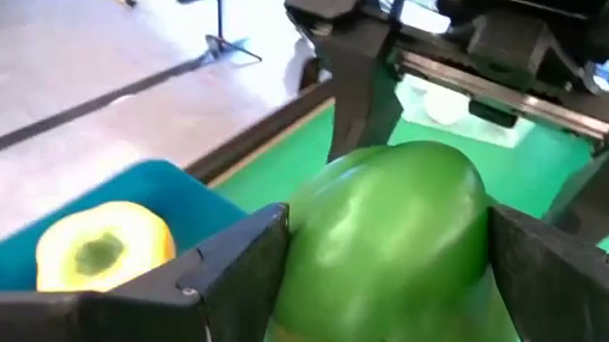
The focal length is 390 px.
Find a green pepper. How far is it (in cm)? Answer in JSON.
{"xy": [390, 298], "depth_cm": 8.6}
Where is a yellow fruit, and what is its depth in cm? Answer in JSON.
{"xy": [108, 243], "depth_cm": 22.0}
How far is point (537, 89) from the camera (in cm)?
13.7
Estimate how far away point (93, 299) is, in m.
0.037
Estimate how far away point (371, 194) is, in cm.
9.6
